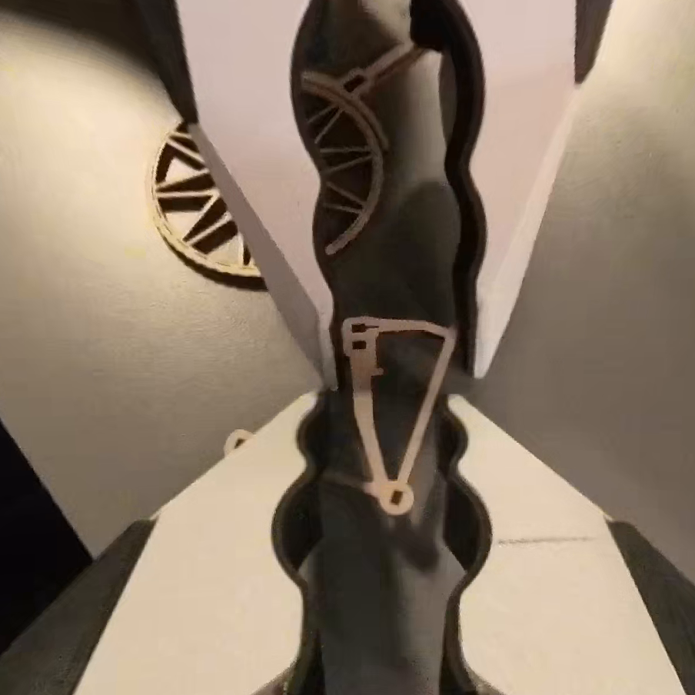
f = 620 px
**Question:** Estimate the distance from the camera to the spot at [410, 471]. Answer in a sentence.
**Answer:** The camera is separated from the spot at [410, 471] by 135 mm.

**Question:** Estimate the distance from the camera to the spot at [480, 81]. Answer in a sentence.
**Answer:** The camera is separated from the spot at [480, 81] by 128 mm.

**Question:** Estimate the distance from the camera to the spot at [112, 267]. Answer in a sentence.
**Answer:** The camera is separated from the spot at [112, 267] by 180 mm.

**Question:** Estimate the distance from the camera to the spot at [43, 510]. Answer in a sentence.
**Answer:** The camera is separated from the spot at [43, 510] by 283 mm.

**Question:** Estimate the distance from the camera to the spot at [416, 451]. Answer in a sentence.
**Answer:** The camera is separated from the spot at [416, 451] by 139 mm.

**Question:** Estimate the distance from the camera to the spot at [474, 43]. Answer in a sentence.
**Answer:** The camera is separated from the spot at [474, 43] by 126 mm.

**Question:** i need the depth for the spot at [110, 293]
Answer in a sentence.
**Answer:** The spot at [110, 293] has a depth from the camera of 176 mm.

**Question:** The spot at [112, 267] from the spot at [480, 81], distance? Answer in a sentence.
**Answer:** Between the spot at [112, 267] and the spot at [480, 81], the distance is 107 mm.

